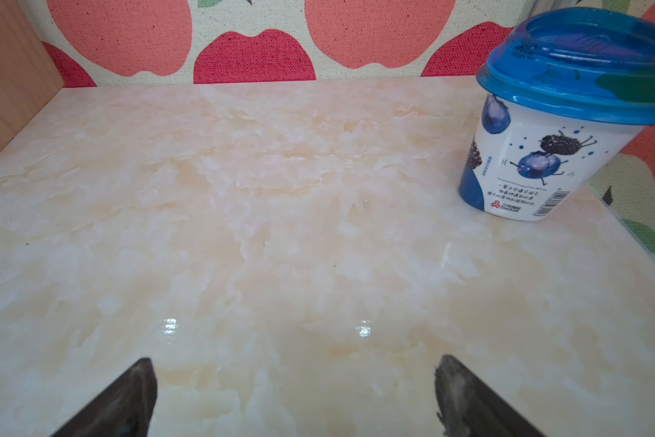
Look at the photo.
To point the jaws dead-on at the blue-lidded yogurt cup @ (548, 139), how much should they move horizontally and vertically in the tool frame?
Right: 0.152 metres; up: 0.045 metres.
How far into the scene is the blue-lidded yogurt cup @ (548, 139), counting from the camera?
About 0.174 metres.
